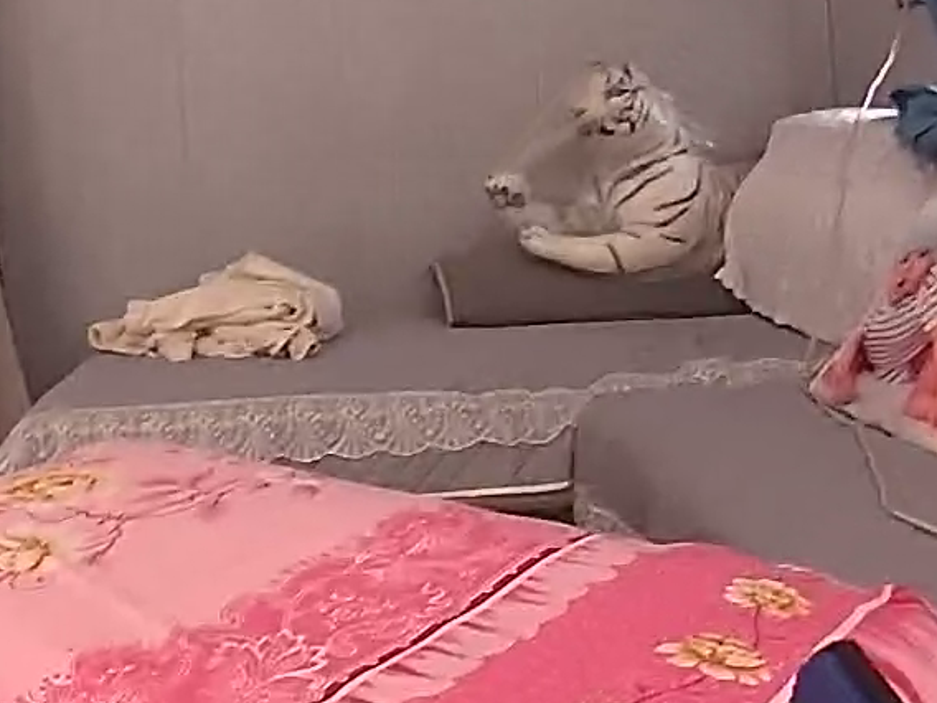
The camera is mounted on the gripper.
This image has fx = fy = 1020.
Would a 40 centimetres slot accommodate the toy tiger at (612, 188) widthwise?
No.
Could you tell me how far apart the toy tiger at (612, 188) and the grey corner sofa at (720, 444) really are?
118 centimetres.
